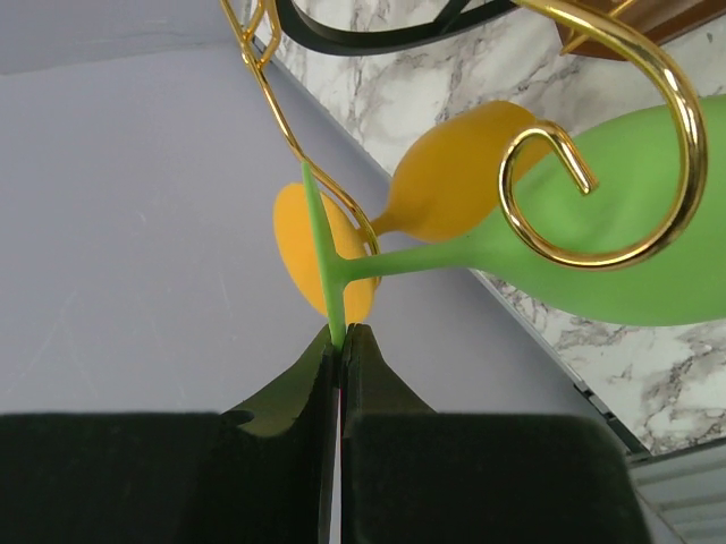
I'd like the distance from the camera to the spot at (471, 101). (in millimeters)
412 millimeters
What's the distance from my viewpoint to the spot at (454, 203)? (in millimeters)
246 millimeters
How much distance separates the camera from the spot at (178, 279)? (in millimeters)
420 millimeters
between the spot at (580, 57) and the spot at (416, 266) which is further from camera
the spot at (580, 57)
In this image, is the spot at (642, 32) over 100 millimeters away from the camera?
yep
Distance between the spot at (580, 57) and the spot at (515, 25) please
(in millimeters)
60 millimeters
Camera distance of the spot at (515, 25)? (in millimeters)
355 millimeters
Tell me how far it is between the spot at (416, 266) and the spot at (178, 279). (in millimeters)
337 millimeters
